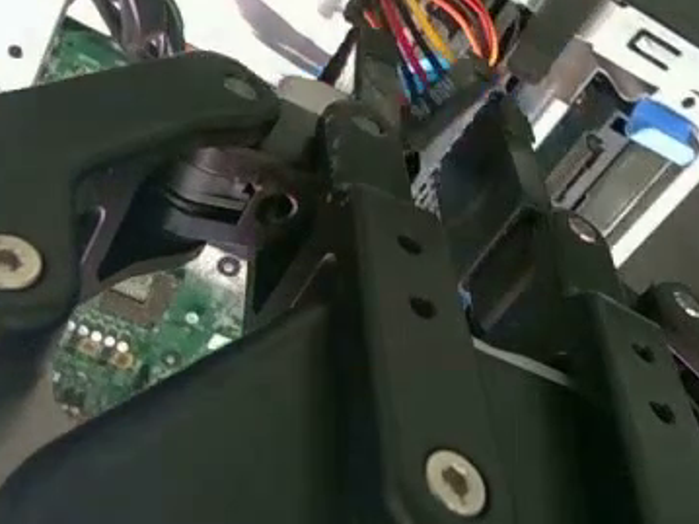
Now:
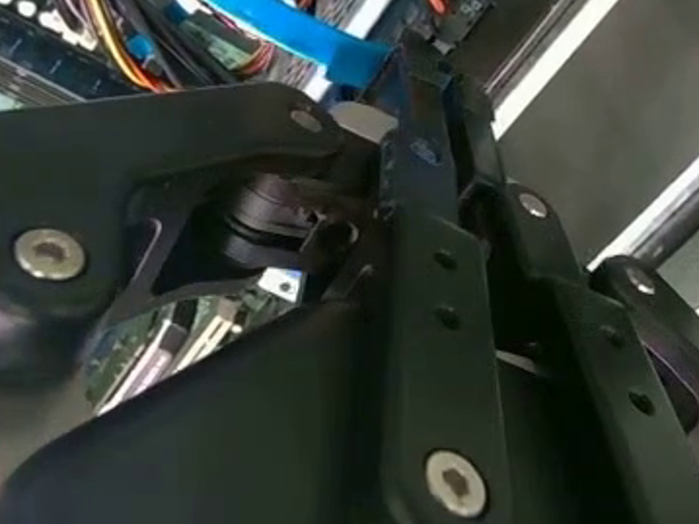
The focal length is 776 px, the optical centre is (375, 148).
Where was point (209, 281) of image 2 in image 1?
on the gripper
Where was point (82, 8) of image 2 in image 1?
hidden
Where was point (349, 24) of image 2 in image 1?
hidden
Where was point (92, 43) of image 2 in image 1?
hidden
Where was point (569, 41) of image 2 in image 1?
[649, 222]
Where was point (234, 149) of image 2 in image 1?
on the gripper
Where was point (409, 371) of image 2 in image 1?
on the gripper
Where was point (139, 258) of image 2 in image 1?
on the gripper
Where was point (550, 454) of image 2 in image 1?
on the gripper
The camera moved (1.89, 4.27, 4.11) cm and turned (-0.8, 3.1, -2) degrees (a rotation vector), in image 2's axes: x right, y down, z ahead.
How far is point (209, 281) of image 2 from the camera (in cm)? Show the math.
In image 1: it moves with the camera, so can't triangulate
Depth by eye ~ 10.4 cm
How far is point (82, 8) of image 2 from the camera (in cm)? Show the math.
In image 1: hidden, so can't triangulate
Depth by eye ~ 25.0 cm
